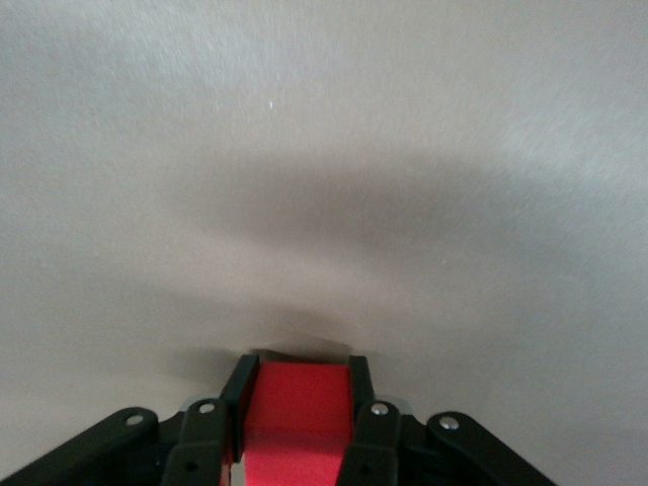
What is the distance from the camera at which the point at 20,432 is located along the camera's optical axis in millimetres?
169

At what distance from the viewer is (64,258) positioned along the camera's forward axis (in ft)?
0.477

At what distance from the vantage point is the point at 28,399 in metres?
0.164

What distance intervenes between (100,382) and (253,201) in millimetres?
101

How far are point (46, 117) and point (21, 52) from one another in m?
0.020

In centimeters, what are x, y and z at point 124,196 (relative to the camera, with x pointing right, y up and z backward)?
(-7.2, 1.8, -13.9)

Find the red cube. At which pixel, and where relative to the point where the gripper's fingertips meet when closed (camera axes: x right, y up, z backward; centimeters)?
(296,419), offset (0.0, 0.7, 3.9)

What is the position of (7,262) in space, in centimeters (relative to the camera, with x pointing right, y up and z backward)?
(-12.0, -0.6, -14.6)

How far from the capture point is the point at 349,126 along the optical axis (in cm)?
13.2

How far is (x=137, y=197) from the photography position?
0.139 meters

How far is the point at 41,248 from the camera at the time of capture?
14.4 cm

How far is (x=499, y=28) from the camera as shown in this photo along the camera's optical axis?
122mm

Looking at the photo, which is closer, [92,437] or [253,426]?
[92,437]

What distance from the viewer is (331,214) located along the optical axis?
0.141m

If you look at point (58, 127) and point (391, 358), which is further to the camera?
point (391, 358)

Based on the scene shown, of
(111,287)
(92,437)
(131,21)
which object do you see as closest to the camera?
(92,437)

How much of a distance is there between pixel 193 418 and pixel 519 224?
0.414ft

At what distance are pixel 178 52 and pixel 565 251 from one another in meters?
0.151
